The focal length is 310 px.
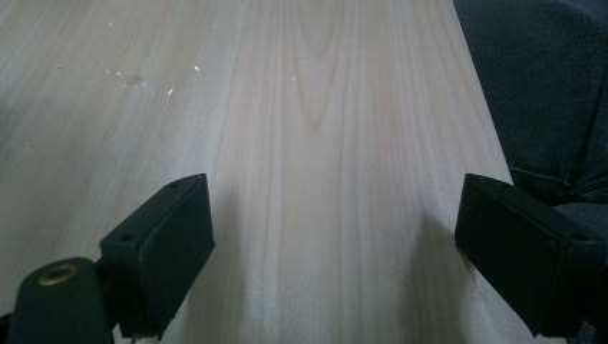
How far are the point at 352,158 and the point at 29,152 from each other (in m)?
0.123

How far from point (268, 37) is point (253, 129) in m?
0.055

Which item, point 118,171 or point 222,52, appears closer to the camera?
point 118,171

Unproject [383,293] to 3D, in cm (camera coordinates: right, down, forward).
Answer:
(2.5, 3.8, 9.7)

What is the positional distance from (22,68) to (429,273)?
188 millimetres

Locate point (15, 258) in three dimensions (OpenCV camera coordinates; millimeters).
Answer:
(-92, 28, 99)

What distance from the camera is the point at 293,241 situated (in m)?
0.104

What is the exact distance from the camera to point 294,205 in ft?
0.361

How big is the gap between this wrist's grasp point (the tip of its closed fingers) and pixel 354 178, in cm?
1.1

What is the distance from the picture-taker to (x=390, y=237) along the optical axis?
0.105 meters

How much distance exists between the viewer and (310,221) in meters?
0.108

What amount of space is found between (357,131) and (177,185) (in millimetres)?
74

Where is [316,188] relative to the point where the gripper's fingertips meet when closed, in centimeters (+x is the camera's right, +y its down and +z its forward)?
(-0.5, -0.2, 0.0)

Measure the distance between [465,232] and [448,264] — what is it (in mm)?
16

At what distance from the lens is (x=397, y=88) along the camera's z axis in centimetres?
13.8

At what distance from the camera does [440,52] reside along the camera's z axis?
15.0 centimetres

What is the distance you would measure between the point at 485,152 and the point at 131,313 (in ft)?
0.420

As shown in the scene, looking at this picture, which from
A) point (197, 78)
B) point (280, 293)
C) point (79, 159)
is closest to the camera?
point (280, 293)

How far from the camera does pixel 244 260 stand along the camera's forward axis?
0.330 ft

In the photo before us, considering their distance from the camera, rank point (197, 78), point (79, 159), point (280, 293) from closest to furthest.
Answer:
point (280, 293) → point (79, 159) → point (197, 78)

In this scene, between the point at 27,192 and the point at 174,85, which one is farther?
the point at 174,85

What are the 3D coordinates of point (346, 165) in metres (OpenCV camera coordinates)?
(0.016, -0.003, 0.118)

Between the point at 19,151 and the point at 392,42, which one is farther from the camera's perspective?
the point at 392,42

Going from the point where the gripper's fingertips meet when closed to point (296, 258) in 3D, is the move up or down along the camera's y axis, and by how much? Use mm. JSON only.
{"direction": "down", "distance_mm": 21}

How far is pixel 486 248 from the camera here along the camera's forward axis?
0.256 feet

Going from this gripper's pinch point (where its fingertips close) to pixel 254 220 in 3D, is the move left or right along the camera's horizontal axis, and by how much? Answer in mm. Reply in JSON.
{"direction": "left", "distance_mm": 27}

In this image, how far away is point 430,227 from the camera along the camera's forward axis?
0.107 metres
